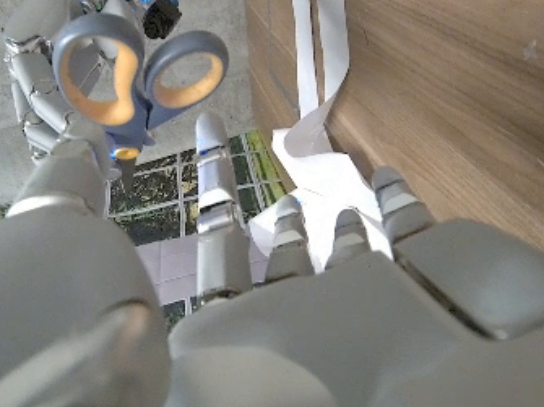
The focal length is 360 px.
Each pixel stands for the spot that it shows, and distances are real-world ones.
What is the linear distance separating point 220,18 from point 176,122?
0.949 ft

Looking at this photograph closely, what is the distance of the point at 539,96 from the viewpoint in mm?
238

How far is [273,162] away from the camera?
960 mm

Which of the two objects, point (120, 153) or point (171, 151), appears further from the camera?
point (171, 151)

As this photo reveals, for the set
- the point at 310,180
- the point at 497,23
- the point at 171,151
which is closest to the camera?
the point at 497,23

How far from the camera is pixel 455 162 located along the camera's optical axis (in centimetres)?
32.1

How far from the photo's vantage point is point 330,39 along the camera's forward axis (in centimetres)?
47.7

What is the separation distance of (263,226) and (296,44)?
28.2 centimetres

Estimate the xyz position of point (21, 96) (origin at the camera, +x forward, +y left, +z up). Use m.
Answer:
(0.228, 0.174, 0.068)

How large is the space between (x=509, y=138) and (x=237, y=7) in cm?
79.2

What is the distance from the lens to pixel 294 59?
0.626 metres

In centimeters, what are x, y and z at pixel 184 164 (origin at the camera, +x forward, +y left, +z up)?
(99.9, 25.3, 10.3)

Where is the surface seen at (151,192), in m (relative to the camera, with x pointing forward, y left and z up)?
(0.931, 0.325, 0.029)

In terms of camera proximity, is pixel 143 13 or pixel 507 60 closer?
pixel 507 60

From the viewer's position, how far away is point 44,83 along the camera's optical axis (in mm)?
216

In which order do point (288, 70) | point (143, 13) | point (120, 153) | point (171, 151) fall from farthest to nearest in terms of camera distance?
1. point (171, 151)
2. point (288, 70)
3. point (143, 13)
4. point (120, 153)

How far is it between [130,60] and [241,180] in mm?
800

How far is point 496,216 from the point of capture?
0.293 meters

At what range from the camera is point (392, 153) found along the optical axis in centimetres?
40.7

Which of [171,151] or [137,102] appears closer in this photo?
[137,102]

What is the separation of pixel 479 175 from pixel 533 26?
0.103m

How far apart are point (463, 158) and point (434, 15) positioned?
108 mm

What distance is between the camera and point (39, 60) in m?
0.226
